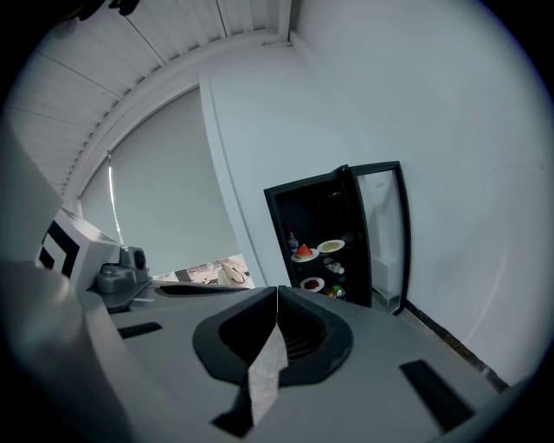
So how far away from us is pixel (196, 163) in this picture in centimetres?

Pixel (196, 163) appears at a camera distance of 95.7 cm.

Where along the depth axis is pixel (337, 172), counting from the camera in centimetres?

The picture puts pixel (337, 172) at a depth of 54.6 cm.

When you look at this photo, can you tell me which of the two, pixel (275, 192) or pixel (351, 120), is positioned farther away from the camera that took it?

Of pixel (275, 192) and pixel (351, 120), the one sitting further away is pixel (351, 120).

